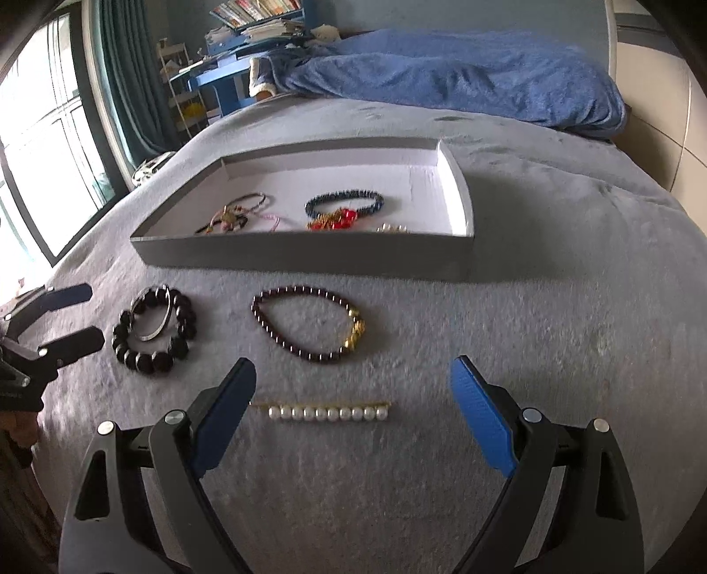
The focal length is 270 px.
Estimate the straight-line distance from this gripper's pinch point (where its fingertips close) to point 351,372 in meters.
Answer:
0.005

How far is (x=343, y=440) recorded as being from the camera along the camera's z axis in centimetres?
10.8

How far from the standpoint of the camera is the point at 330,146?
0.288m

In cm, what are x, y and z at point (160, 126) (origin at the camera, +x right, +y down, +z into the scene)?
(-138.2, -119.5, 134.7)

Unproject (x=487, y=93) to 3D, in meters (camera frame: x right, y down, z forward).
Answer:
(0.429, -0.611, 0.600)

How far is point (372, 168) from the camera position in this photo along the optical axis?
287 millimetres

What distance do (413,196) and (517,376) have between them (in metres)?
0.181

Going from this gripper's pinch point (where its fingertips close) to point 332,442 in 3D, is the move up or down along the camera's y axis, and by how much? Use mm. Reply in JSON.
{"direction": "down", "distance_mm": 31}

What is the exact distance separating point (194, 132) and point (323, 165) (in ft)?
6.809

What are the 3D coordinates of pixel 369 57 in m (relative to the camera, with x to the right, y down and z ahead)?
(0.072, -0.837, 0.709)

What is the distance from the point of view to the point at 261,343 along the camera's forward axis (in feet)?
0.487

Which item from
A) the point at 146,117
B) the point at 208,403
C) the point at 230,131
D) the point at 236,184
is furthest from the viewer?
the point at 146,117

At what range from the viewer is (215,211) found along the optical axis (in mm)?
269

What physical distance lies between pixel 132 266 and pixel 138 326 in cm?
10.7

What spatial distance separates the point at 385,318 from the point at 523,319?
85mm

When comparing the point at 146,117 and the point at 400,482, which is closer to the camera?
the point at 400,482

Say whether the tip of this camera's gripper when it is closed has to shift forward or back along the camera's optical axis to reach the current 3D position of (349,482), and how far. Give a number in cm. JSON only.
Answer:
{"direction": "back", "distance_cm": 3.6}

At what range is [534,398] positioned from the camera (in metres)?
0.106

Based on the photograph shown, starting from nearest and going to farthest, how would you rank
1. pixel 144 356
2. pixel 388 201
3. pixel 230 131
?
pixel 144 356 < pixel 388 201 < pixel 230 131

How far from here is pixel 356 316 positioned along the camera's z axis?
15.2 centimetres

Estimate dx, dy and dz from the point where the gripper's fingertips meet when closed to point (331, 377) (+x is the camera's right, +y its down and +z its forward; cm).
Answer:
(-1.0, 0.7, 0.1)

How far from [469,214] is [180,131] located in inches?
89.21

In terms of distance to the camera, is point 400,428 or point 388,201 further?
point 388,201

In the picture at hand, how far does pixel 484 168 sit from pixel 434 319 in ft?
0.840

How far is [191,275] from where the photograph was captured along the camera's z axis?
20.0cm

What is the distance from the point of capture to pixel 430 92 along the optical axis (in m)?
0.674

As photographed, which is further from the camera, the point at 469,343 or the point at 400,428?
the point at 469,343
